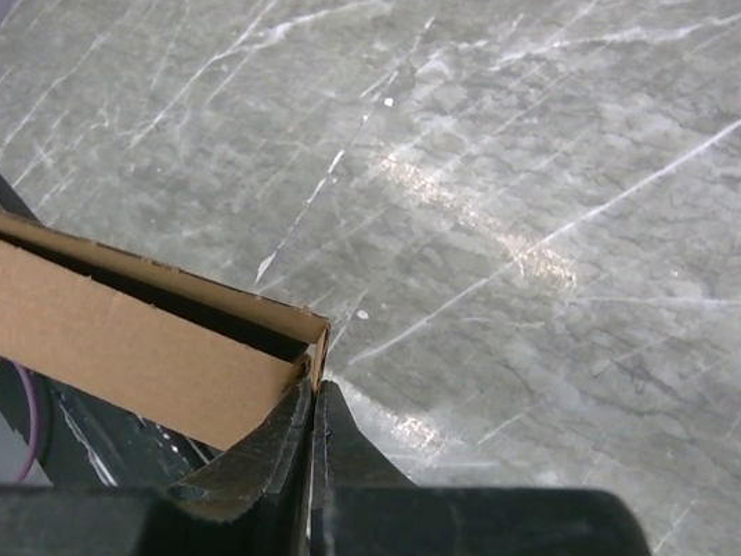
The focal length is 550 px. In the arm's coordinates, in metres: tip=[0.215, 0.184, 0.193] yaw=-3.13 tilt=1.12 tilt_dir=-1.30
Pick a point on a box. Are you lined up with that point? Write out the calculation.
Box: pixel (199, 356)
Going straight down, the gripper lands at: (484, 409)
Offset right in the picture ≈ -0.020 m
Offset up in the picture ≈ 0.009 m
Picture right, in the arm's axes = (cos(yaw), sin(yaw)) = (cos(-3.13), sin(-3.13)) = (-1.000, -0.012)
Picture up, in the arm's axes = (-sin(yaw), cos(yaw)) = (0.012, -1.000)
Move = offset right × picture right + offset up × picture up = -0.020 × (-1.000, -0.012) + 0.009 × (0.012, -1.000) = (0.020, -0.009) m
Goal = tip + move = (0.215, 0.184) + (0.020, -0.009) = (0.235, 0.175) m
Length of the move = √(0.020² + (-0.009)²) = 0.022 m
Lined up (within 0.02 m)? 0.022 ≥ 0.02, so no
